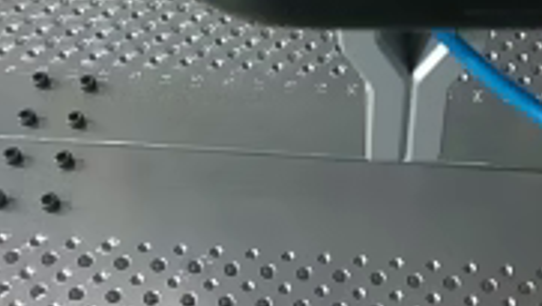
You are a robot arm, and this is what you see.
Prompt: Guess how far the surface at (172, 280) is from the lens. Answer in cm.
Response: 50

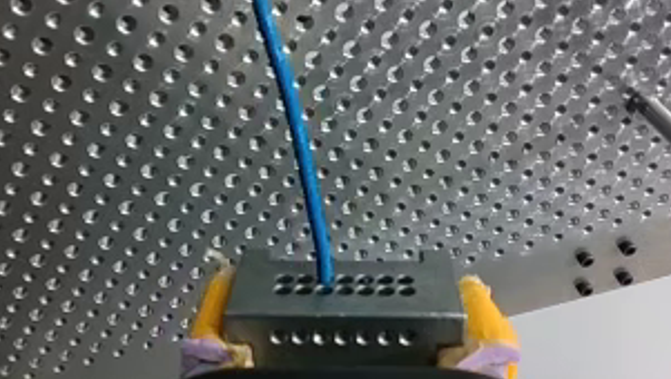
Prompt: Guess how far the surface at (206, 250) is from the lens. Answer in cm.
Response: 40

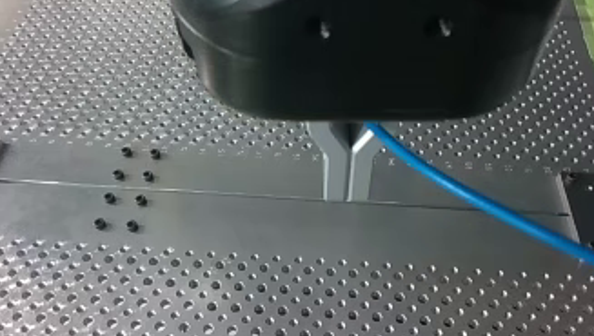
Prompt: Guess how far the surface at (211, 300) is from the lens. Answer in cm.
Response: 47

